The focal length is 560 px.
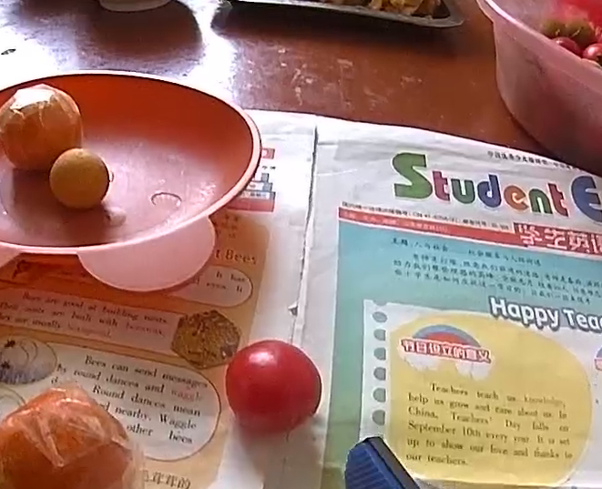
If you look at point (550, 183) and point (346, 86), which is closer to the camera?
point (550, 183)

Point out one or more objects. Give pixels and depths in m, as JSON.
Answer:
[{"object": "red tomato", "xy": [273, 385], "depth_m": 0.155}]

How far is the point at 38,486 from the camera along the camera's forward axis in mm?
114

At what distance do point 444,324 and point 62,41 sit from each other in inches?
13.06

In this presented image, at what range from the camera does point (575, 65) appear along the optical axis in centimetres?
24.5

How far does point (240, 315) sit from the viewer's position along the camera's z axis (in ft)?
0.655

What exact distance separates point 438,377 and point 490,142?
17.1 centimetres

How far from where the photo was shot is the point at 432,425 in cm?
17.7

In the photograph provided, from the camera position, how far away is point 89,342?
0.181m

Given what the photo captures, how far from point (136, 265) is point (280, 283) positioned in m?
0.059

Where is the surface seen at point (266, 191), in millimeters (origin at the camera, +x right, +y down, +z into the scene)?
(-15, -23, 249)

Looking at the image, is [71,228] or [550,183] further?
[550,183]

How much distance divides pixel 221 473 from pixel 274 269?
85mm

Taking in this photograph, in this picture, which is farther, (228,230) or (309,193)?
(309,193)

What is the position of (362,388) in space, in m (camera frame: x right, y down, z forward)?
(0.022, 0.047, 0.184)

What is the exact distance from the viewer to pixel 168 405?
6.66 inches

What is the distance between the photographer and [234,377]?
16.1 cm

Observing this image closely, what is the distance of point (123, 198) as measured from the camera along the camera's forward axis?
9.27 inches
